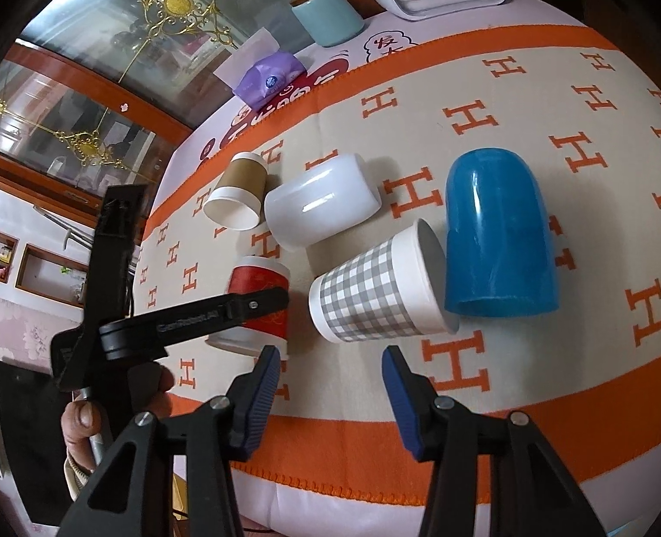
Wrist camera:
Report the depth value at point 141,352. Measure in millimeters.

About 103 millimeters.

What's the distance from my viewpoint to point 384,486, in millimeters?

About 154 millimeters.

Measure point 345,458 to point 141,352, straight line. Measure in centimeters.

About 17.5 centimeters.

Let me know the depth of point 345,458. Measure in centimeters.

About 17.9 centimeters.

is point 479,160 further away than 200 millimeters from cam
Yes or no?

No.

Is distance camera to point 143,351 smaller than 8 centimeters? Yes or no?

No.

